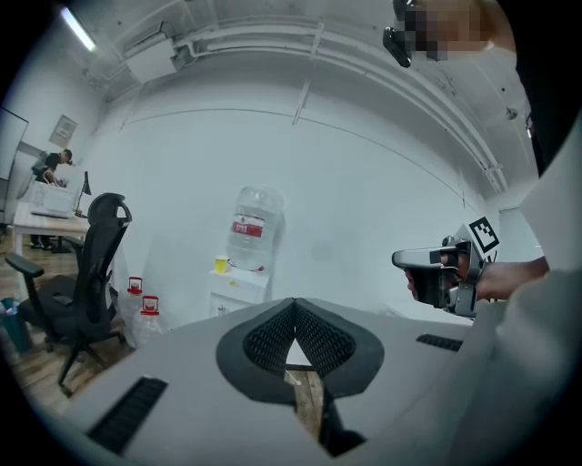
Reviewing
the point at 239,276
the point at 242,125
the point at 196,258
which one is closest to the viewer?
the point at 239,276

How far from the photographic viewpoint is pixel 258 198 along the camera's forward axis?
70.9 centimetres

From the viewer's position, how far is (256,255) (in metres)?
0.719

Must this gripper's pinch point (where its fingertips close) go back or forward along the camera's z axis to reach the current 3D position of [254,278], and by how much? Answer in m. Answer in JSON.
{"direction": "forward", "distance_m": 0.561}

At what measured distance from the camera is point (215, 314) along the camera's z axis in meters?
0.624

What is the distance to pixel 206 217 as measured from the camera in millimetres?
913

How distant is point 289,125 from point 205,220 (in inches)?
40.98

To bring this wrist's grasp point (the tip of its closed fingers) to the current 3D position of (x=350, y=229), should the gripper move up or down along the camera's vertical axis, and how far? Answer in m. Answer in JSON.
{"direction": "up", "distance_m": 0.070}

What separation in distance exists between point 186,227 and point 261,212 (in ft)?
2.205

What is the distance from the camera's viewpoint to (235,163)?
0.950 metres

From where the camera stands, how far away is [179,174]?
916 mm

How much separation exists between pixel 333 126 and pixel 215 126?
3.455 feet

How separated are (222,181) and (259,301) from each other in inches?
34.18

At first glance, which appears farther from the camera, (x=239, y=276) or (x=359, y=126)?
(x=359, y=126)

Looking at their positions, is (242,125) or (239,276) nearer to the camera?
(239,276)

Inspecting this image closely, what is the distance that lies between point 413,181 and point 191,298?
224.6 cm

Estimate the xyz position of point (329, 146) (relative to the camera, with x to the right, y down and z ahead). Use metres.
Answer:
(0.316, -0.715, 1.009)

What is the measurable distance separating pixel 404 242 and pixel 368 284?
500mm

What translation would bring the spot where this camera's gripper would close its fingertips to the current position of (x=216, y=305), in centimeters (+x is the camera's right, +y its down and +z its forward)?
(-40.3, 33.6, 51.4)

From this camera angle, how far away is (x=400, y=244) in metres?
1.000

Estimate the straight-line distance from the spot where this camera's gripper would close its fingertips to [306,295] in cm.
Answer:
90.9

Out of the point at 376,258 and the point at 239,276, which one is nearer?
the point at 239,276

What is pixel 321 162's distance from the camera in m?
0.994

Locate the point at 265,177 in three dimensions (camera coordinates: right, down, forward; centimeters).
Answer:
(-18.7, -39.8, 95.7)

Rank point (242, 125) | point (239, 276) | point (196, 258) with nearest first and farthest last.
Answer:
point (239, 276) < point (196, 258) < point (242, 125)

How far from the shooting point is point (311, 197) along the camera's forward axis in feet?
3.181

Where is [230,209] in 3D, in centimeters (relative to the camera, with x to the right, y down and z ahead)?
(-43.7, -16.0, 92.7)
